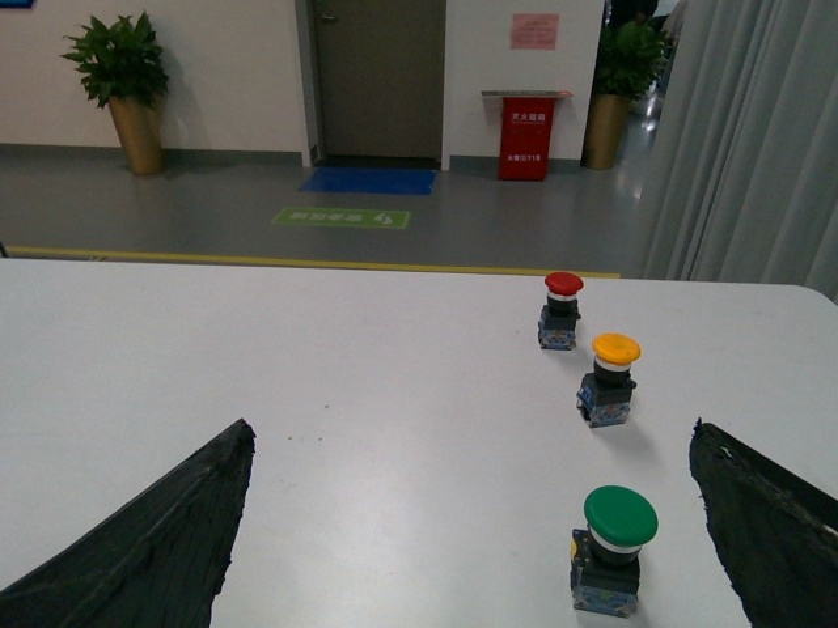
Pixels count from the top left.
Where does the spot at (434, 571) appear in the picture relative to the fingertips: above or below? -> The spot at (434, 571) appears below the fingertips in the picture.
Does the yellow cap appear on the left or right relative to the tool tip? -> The yellow cap is positioned to the gripper's right.
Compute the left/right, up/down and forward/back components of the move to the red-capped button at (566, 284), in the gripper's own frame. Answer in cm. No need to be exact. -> In the end effector's own frame, reaching the red-capped button at (566, 284) takes a move of 13 centimetres to the right, 16 centimetres down and 38 centimetres forward.
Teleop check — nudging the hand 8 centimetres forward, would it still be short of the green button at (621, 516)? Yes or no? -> yes
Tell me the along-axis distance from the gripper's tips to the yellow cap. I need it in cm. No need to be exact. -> For the fingertips to be even with the yellow cap, the arm must advance 27 centimetres.
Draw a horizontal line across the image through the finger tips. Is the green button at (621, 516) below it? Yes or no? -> Yes.
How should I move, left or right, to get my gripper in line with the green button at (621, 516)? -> To center on the green button at (621, 516), the arm must translate right.
